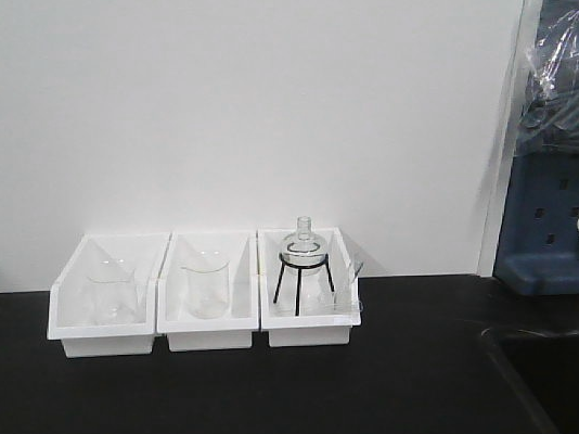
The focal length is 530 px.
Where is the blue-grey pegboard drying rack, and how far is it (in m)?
(542, 251), 1.049 m
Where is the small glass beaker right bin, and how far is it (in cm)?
(346, 301), 84.0 cm
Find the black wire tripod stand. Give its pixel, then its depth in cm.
(299, 268), 86.7 cm
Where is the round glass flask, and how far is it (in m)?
(303, 253), 0.875 m
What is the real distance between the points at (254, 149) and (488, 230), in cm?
48.2
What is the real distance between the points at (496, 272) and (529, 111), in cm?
32.9
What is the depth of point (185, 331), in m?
0.815
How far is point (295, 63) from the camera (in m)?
0.888
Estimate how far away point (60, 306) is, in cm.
81.6
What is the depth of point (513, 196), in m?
0.990
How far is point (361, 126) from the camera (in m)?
0.939
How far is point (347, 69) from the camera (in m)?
0.900
